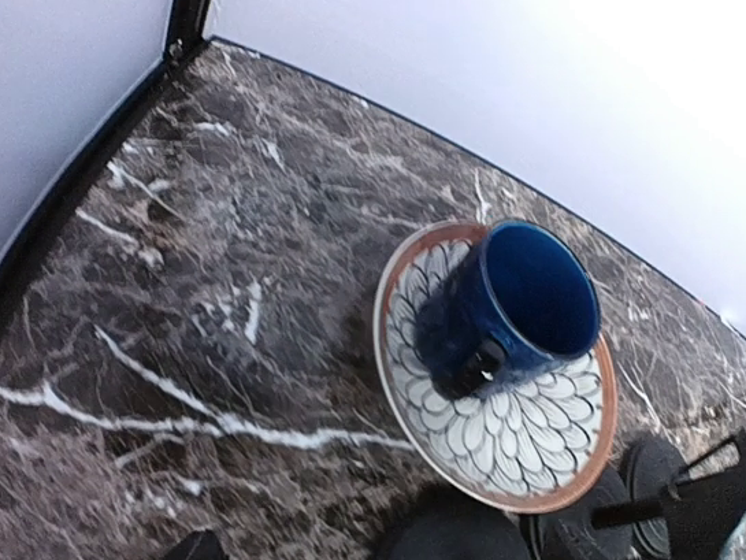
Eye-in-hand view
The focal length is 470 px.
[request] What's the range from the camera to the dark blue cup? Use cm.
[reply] 29.4 centimeters
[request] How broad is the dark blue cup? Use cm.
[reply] 7.4 centimeters
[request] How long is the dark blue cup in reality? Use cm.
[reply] 11.6 centimeters
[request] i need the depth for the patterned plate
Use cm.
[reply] 29.9 centimeters
